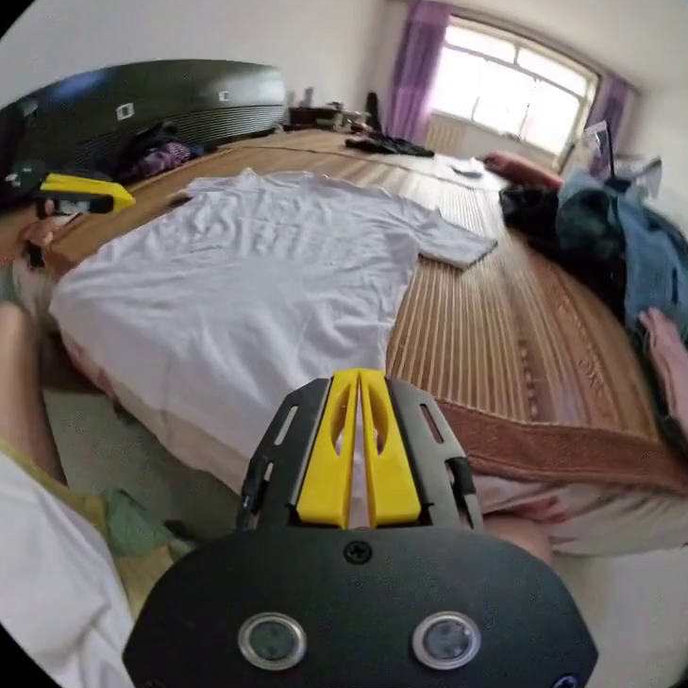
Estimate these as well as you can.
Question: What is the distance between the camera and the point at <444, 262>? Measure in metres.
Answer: About 0.584 m.

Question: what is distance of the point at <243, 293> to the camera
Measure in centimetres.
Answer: About 43.8 cm.

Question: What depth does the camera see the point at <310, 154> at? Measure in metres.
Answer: About 1.171 m.

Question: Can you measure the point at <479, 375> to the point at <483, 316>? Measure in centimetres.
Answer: About 15.1 cm.

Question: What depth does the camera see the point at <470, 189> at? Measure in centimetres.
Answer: About 109.1 cm.

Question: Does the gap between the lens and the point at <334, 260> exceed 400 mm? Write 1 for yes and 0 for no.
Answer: 1

